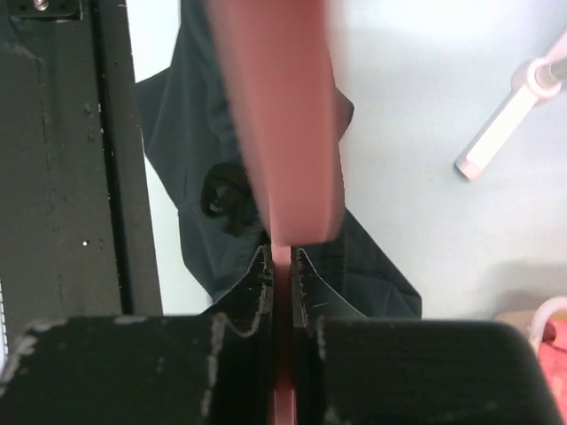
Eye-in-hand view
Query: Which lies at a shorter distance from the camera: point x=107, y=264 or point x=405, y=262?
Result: point x=107, y=264
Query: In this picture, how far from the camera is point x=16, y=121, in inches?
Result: 14.9
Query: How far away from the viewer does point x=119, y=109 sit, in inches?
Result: 16.1
